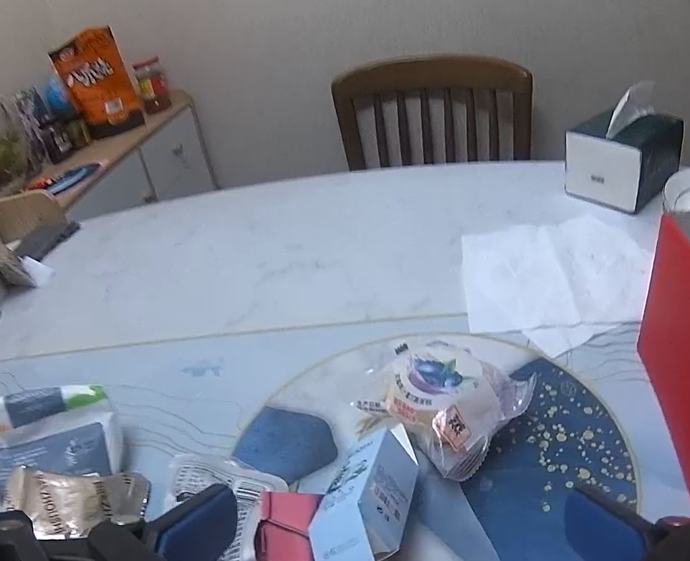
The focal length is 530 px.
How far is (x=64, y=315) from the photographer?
1.738 feet

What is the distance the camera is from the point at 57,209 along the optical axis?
760 mm

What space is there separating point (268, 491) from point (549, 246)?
32.4 centimetres

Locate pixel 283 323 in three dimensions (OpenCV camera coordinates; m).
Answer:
(-0.050, 0.034, 0.432)

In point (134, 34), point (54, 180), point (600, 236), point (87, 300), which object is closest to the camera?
point (600, 236)

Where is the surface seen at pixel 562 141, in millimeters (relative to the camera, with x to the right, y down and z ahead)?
(523, -359, 1215)

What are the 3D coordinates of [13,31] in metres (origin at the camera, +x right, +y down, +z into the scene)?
(-0.811, -0.635, 1.011)

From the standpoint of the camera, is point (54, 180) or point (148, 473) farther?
point (54, 180)

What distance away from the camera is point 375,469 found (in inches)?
9.10

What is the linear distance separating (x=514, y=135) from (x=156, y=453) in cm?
102.6

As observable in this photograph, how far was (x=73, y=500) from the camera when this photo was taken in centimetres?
26.3

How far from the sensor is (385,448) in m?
0.252

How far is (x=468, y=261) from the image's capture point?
455 millimetres

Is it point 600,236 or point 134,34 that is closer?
point 600,236

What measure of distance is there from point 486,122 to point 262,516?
1113 millimetres

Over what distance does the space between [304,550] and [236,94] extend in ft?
3.983

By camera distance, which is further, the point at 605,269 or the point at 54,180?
the point at 54,180

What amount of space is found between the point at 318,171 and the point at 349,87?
0.823ft

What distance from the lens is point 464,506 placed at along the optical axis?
262 millimetres

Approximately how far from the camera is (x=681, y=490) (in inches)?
9.30

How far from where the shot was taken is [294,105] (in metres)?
1.258

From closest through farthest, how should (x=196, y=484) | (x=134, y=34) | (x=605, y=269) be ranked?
(x=196, y=484) < (x=605, y=269) < (x=134, y=34)

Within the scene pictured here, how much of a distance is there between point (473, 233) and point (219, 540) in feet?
1.405
